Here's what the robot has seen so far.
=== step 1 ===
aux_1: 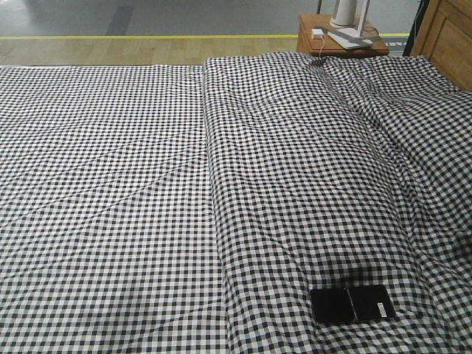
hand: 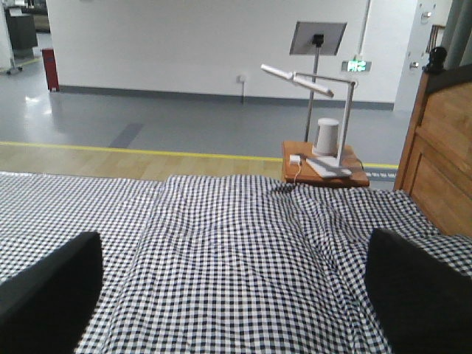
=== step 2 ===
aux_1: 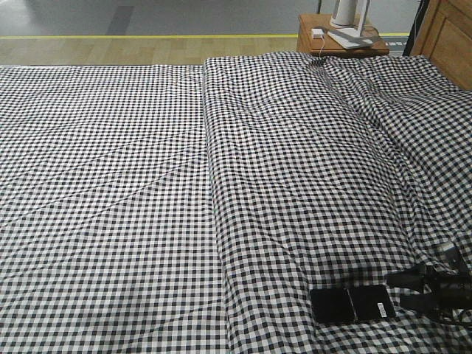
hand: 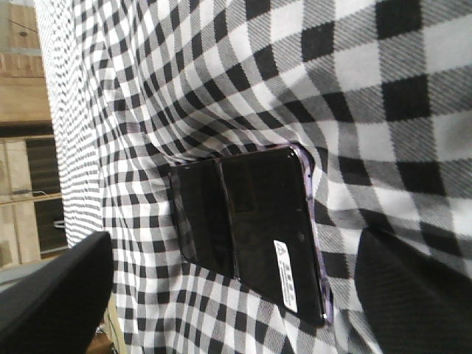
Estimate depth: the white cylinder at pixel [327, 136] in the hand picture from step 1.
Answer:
1.92 metres
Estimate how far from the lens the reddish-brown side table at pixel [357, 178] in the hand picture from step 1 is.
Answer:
1.74 metres
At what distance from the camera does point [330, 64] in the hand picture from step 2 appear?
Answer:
0.10 metres
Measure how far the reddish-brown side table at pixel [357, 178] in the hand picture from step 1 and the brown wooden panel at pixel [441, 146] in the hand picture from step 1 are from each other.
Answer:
0.50 metres
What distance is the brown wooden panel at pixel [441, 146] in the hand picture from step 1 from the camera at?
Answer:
1.27 metres
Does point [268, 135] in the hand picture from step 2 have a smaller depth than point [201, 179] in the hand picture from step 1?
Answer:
Yes
